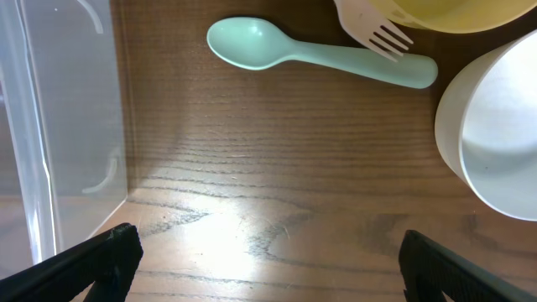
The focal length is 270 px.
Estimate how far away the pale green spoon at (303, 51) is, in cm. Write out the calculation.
True size ≈ 15.9 cm
Endpoints: (207, 36), (436, 74)
Size in pixels = sqrt((436 - 207)^2 + (74 - 36)^2) = 232 px
Depth = focal length * true size / size in pixels = 270 * 15.9 / 232 = 18.5 cm
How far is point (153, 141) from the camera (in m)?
0.207
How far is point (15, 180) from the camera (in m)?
0.213
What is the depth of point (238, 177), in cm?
21.4
